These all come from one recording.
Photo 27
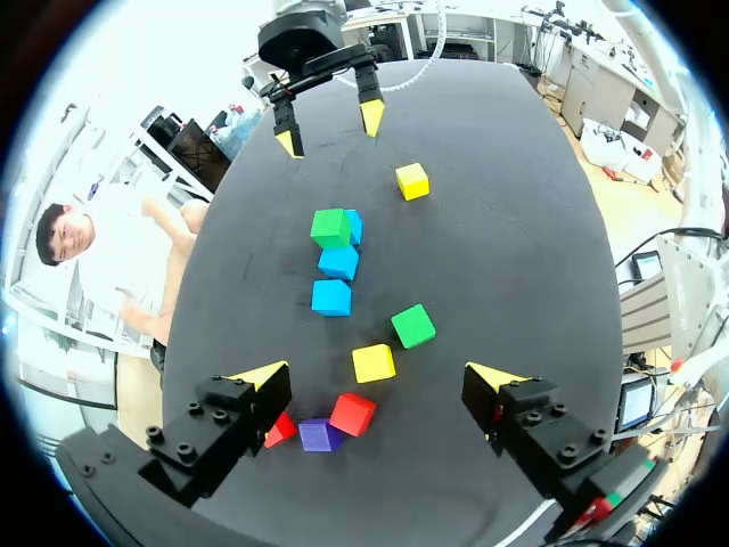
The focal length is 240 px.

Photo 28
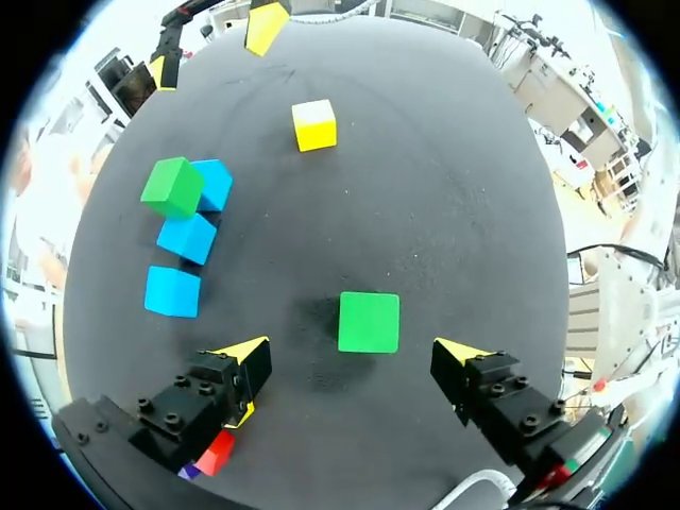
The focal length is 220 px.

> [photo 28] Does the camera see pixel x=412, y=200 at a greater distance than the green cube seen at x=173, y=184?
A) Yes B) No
A)
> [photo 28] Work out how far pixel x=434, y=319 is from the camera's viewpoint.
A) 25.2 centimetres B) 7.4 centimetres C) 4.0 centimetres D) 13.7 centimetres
D)
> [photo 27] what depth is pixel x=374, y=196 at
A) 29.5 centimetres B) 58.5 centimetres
A)
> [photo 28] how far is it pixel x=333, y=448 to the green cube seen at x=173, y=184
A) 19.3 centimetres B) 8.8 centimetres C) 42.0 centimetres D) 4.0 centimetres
A)
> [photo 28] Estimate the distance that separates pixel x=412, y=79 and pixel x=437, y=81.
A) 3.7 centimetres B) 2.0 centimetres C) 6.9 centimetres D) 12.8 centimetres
A)
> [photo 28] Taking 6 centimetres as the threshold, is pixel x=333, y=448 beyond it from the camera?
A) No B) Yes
B)
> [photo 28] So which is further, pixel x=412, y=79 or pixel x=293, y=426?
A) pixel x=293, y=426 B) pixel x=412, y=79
B)
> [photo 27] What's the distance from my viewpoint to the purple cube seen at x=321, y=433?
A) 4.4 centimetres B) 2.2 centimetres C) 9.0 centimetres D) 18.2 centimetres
D)
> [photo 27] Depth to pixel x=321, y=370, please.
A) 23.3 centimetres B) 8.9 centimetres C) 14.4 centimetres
A)
